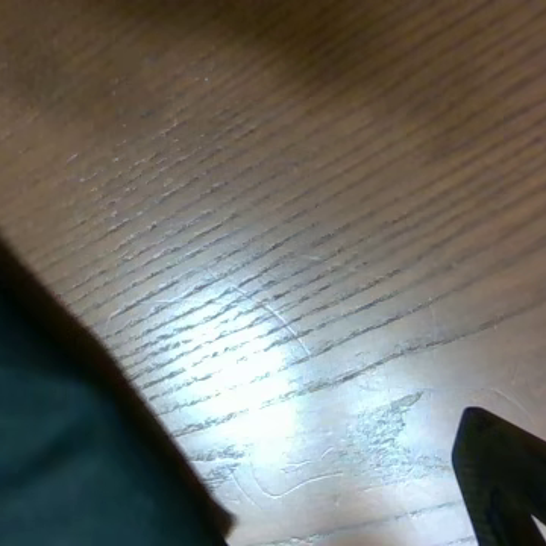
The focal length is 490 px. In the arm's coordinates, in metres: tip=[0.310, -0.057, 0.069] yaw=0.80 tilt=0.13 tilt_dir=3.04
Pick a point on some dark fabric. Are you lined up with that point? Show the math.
Dark fabric: pixel (72, 484)
Spot straight below the gripper: (228, 295)
Error right in the image ≈ -0.064 m
Error up in the image ≈ -0.089 m
Image right, in the arm's axes = (cos(yaw), sin(yaw)) = (cos(0.80), sin(0.80)) = (0.697, 0.717)
Image up, in the arm's axes = (-sin(yaw), cos(yaw)) = (-0.717, 0.697)
Move = error right × image right + error up × image up = -0.064 × (0.697, 0.717) + (-0.089) × (-0.717, 0.697) = (0.019, -0.108) m
Target = tip + move = (0.310, -0.057) + (0.019, -0.108) = (0.329, -0.165) m
Length of the move = √(0.019² + (-0.108)²) = 0.110 m
Lined up (within 0.02 m)? 0.110 ≥ 0.02, so no
